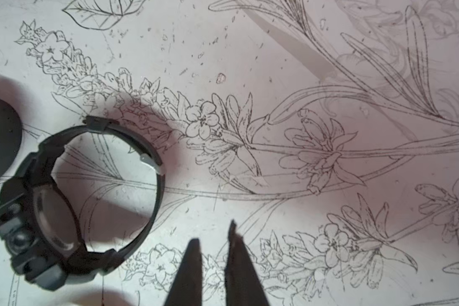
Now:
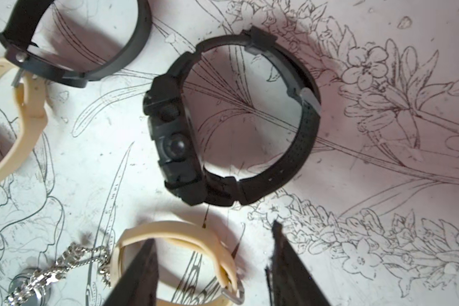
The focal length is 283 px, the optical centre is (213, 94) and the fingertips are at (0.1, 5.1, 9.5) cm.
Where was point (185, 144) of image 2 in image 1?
[27, 235]
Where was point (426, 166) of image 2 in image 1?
[271, 188]
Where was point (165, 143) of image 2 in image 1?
[10, 239]
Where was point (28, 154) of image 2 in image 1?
out of view
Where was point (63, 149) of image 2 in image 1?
out of view
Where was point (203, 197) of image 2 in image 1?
[60, 280]
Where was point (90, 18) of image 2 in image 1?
out of view
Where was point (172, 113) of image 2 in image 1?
[14, 211]
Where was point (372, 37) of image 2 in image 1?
[200, 95]
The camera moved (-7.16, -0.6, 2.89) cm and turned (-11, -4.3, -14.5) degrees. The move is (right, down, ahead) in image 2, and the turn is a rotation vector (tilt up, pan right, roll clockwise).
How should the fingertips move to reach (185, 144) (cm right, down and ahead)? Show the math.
Match in image 1: (27, 235)
Lens distortion: small
Without the rotation = (27, 235) rotated by (11, 4.3, 14.5) degrees = (46, 126)
Disparity in x = 46 − 185 = -139 px
Pixels from centre = 46 − 213 = -167 px
Depth = (focal length × move right − pixels from centre × move ahead) / disparity = (283 × (-7.16) − (-167) × 2.89) / (-139) = (-2026.28 − (-482.63)) / (-139) = -1543.65 / (-139) = 11.1 cm
Right of the camera ≈ -1.1 cm
Down from the camera ≈ 1.8 cm
From the fingertips = (right, down, depth) − fingertips = (-1.1, 1.8, 11.1) − (0.1, 5.1, 9.5) = (-1.2, -3.3, 1.6) cm
If I closed now, would that point be between the fingertips? no
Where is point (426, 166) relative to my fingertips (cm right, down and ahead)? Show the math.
Match in image 1: (271, 188)
Lens distortion: small
Without the rotation = (271, 188) rotated by (11, 4.3, 14.5) degrees = (272, 146)
Disparity in x = 272 − 426 = -154 px
Pixels from centre = 272 − 213 = 59 px
Depth = (focal length × move right − pixels from centre × move ahead) / disparity = (283 × (-7.16) − 59 × 2.89) / (-154) = (-2026.28 − 170.51) / (-154) = -2196.79 / (-154) = 14.3 cm
Right of the camera ≈ 10.8 cm
Down from the camera ≈ 3.4 cm
From the fingertips = (right, down, depth) − fingertips = (10.8, 3.4, 14.3) − (0.1, 5.1, 9.5) = (10.7, -1.7, 4.8) cm
If I closed now, would that point be between the fingertips? no
